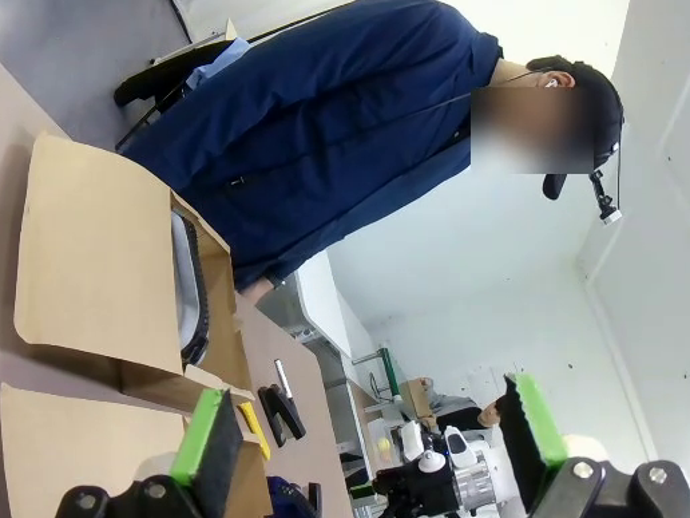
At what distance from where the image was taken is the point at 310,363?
128.1 centimetres

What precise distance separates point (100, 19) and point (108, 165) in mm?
1962

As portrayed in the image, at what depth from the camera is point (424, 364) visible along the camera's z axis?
3.704m

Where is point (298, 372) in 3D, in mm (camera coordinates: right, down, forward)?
(-111, 271, 1135)

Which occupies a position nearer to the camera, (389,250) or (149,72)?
(149,72)

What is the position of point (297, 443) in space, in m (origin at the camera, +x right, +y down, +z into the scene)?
(-0.102, 0.388, 0.969)

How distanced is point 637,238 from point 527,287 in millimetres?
1169

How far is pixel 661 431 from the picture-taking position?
104.52 inches

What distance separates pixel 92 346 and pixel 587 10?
10.612 ft

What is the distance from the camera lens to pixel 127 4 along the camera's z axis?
2204 mm

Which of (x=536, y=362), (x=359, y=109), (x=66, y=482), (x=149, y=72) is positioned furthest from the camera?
(x=536, y=362)

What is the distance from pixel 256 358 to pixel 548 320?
3.255 meters

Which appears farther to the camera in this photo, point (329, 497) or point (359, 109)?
point (329, 497)

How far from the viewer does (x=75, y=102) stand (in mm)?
1616

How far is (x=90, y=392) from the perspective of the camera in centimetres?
43.1

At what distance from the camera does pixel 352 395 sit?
2.138 m

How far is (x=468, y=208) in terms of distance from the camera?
3.330 metres

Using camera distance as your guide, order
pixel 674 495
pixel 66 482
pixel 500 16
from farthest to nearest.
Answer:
1. pixel 500 16
2. pixel 66 482
3. pixel 674 495

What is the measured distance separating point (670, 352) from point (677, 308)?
12.50 inches

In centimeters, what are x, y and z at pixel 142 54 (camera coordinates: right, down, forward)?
(-108.9, -108.7, 228.0)

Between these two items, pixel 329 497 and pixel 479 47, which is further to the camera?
pixel 329 497

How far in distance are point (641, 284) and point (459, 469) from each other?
111.52 inches

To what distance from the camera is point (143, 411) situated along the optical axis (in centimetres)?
39.8
